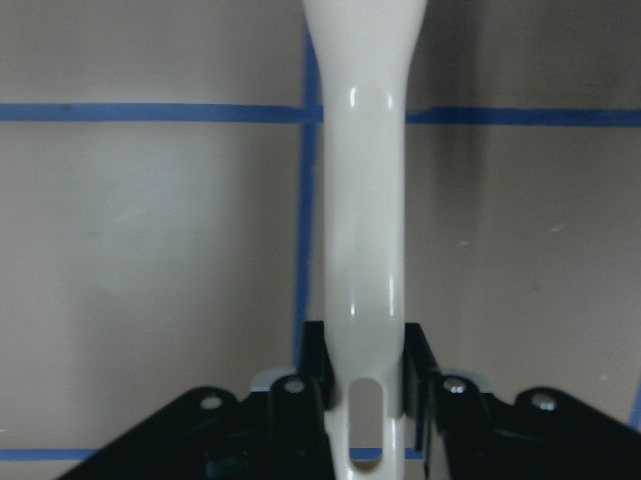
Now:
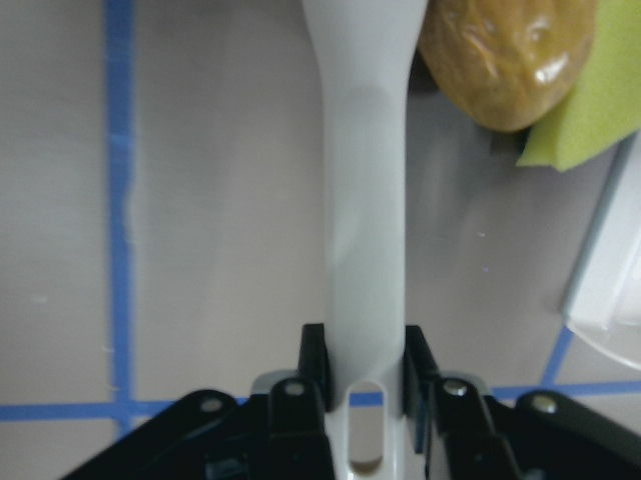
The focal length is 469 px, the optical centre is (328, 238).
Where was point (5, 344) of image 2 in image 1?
hidden
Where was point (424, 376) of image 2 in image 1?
on the gripper
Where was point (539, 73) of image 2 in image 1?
out of view
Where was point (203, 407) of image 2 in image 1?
on the gripper
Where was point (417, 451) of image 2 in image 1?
moved
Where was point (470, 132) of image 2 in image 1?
out of view
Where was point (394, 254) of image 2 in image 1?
moved
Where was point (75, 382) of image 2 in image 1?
hidden
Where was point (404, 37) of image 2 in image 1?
moved
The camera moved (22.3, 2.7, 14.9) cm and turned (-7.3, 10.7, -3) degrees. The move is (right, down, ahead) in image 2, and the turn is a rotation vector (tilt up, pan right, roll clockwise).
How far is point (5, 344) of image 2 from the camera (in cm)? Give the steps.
Same point in image 1: hidden, so can't triangulate
Depth by eye ~ 21.1 cm
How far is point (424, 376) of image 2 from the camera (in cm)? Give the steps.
Same point in image 1: it moves with the camera, so can't triangulate
Depth by eye ~ 12.2 cm
